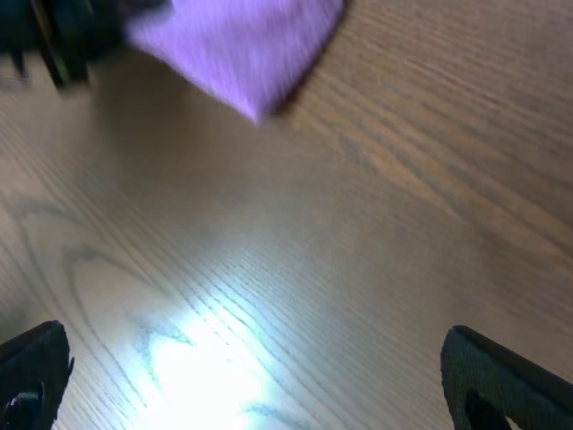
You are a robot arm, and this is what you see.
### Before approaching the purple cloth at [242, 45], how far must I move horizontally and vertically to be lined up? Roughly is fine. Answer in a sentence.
It needs 1 cm left and 6 cm up.

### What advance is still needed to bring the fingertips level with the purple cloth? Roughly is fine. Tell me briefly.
Roughly 27 cm.

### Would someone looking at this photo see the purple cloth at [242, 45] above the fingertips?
Yes.

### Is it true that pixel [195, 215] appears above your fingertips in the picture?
Yes.

